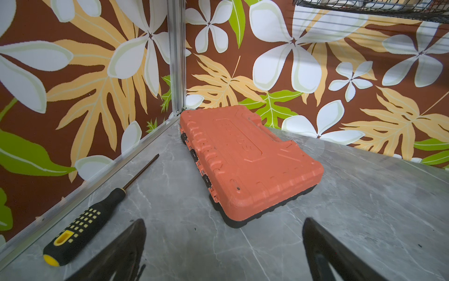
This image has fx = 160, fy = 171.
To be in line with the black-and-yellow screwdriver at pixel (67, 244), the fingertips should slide 17 cm to the left.
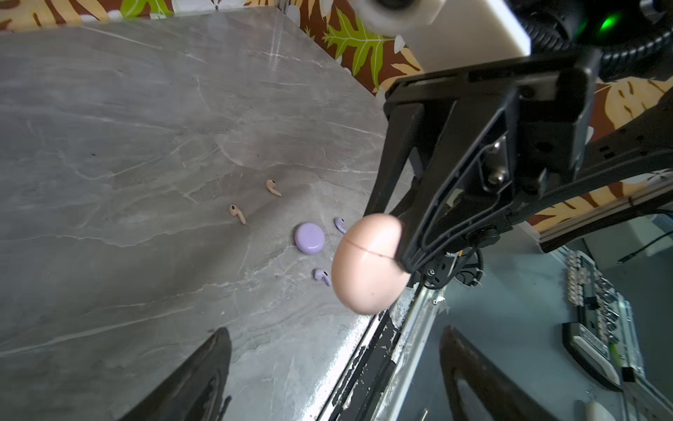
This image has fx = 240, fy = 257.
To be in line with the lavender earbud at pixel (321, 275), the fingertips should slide 2 cm to the left.
